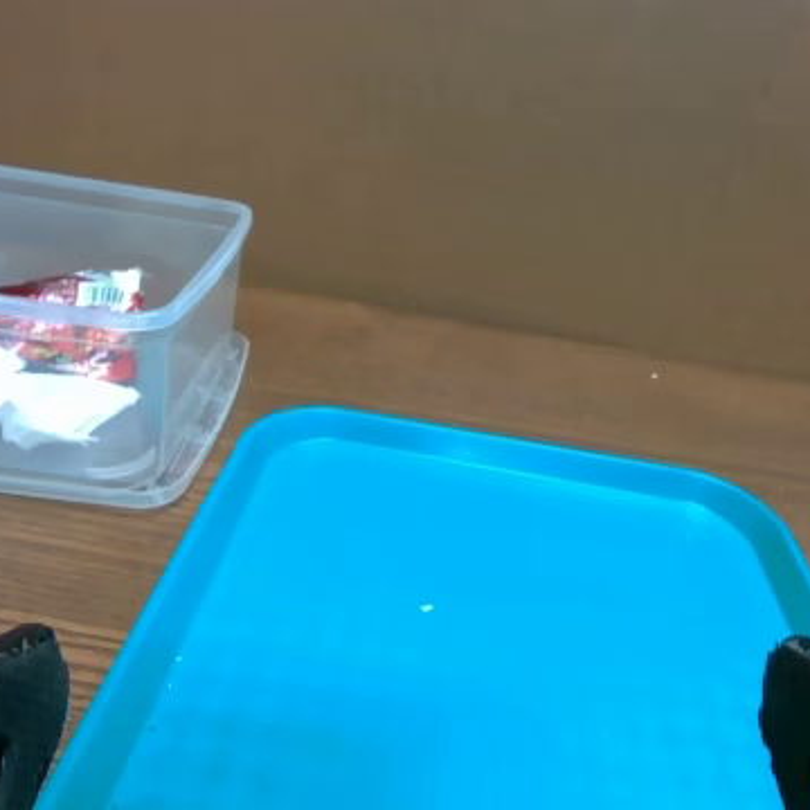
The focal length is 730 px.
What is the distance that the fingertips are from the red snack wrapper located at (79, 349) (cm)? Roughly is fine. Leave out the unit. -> 28
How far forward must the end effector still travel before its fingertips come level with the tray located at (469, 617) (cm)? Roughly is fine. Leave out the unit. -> 18
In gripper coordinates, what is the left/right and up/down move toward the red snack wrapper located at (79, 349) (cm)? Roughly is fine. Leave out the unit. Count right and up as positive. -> [-15, -5]
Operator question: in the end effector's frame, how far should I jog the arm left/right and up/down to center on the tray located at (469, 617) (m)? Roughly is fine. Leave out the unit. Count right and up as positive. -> [0.02, -0.16]
